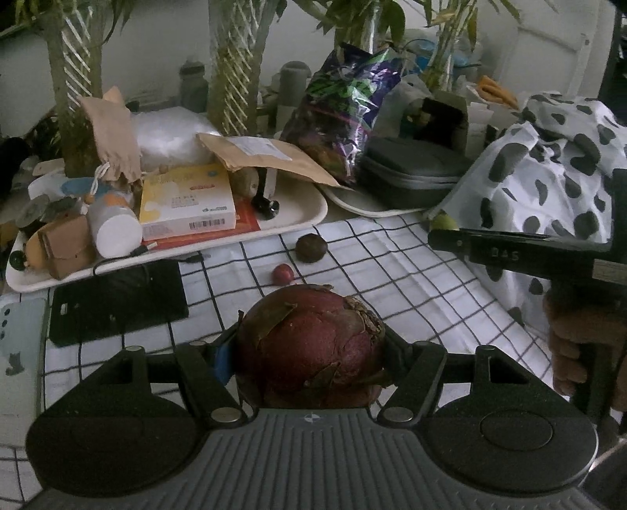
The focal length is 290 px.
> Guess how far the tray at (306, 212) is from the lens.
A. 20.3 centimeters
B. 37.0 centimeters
B. 37.0 centimeters
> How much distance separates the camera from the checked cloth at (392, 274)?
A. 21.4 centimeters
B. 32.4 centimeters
B. 32.4 centimeters
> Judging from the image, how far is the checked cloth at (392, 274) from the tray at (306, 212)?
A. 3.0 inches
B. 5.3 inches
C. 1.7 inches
B. 5.3 inches
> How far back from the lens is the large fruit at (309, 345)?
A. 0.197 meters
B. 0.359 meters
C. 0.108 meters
C. 0.108 meters
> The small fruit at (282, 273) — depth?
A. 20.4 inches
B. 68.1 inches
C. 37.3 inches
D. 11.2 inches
D. 11.2 inches
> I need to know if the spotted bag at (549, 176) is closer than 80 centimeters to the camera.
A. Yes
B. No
A. Yes
